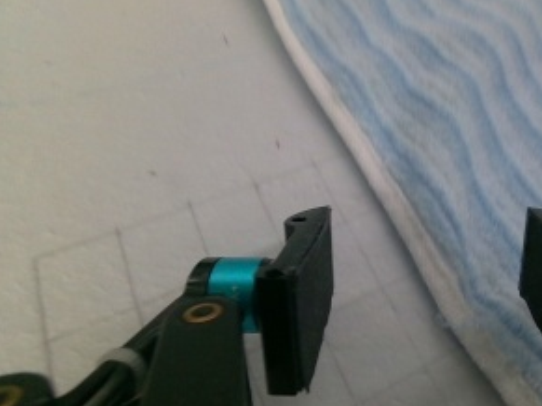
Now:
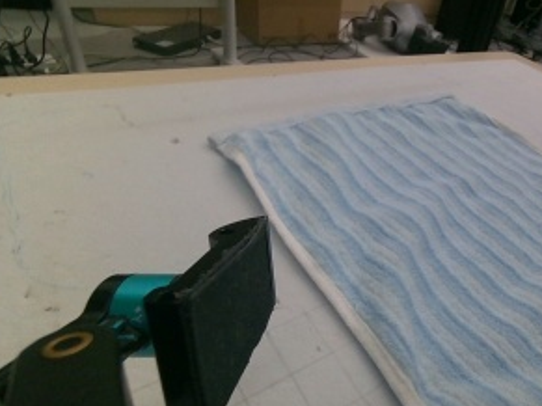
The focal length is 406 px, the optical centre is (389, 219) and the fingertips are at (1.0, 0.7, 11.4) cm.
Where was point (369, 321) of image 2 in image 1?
[403, 182]
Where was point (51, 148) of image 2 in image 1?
out of view
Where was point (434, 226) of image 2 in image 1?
[517, 54]
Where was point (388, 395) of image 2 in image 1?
[419, 291]
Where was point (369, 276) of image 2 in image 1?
[411, 117]
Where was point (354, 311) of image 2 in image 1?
[383, 167]
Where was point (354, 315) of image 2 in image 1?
[383, 172]
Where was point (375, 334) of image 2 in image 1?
[409, 202]
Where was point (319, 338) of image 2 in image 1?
[329, 199]
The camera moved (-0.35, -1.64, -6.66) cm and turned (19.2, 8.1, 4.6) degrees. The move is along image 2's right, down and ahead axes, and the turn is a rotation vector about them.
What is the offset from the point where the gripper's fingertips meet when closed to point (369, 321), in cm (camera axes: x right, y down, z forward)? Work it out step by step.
Same point in image 1: (403, 182)
Lens distortion: small
Corrected for the turn = (403, 182) rotated by (-19.2, -8.1, -4.6) degrees = (347, 322)
Parallax in x = 347 - 369 = -22 px
Pixels from centre = 347 - 389 = -42 px
Depth = (focal length · move right - pixels from centre · move ahead) / parallax = (406 · (-0.35) - (-42) · (-6.66)) / (-22) = (-142.1 - 279.72) / (-22) = -421.82 / (-22) = 19.2 cm
Right of the camera = (x - centre x) · depth / focal length = (369 - 389) · 19.2 / 406 = -0.9 cm
Down from the camera = (y - centre y) · depth / focal length = (321 - 219) · 19.2 / 406 = 4.8 cm
From the fingertips = (right, down, depth) - fingertips = (-0.9, 4.8, 19.2) - (1.0, 0.7, 11.4) = (-1.9, 4.1, 7.8) cm
Between the fingers? no
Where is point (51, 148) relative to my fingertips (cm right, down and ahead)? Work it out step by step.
Same point in image 1: out of view, so can't triangulate
Estimated depth ≈ 25.0 cm
Right of the camera ≈ -21.1 cm
Down from the camera ≈ -4.5 cm
From the fingertips = (right, down, depth) - fingertips = (-21.1, -4.5, 25.0) - (1.0, 0.7, 11.4) = (-22.1, -5.2, 13.6) cm
Between the fingers? no
